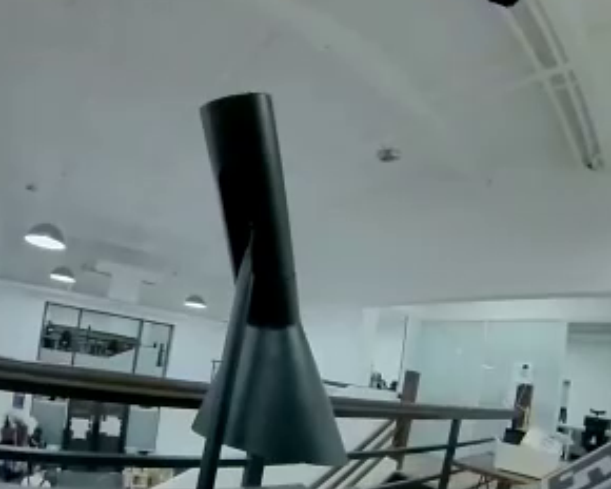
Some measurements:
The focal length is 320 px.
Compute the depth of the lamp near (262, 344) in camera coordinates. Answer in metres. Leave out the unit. 0.207
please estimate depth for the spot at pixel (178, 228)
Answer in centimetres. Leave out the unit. 528.0
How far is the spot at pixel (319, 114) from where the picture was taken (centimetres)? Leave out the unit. 327.2
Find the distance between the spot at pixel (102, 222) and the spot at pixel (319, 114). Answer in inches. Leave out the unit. 149.8
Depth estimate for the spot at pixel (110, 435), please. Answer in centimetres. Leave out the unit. 529.1
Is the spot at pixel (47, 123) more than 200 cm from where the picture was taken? yes
